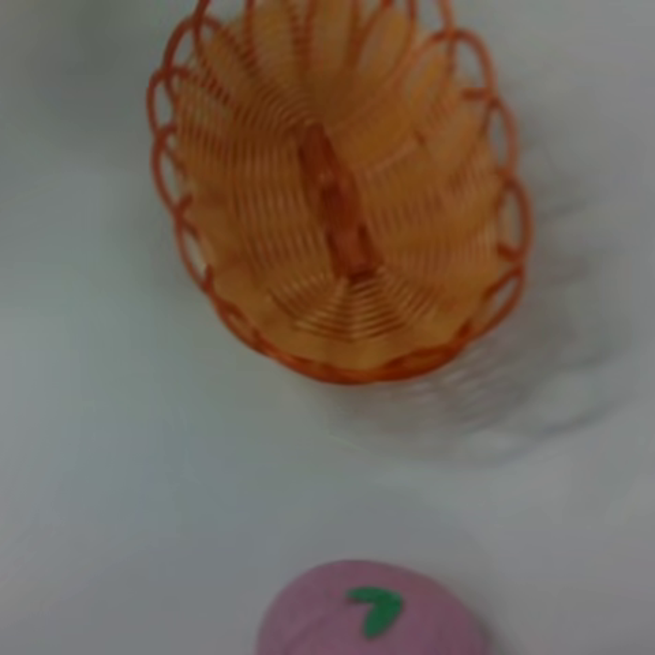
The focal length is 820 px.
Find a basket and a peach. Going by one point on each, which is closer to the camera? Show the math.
Basket: pixel (339, 191), depth: about 32.2 cm
Peach: pixel (373, 621), depth: about 24.6 cm
Comparison: 24.6 < 32.2
Closer: peach
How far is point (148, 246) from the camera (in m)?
0.332
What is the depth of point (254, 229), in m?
0.316
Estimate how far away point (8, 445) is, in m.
0.307
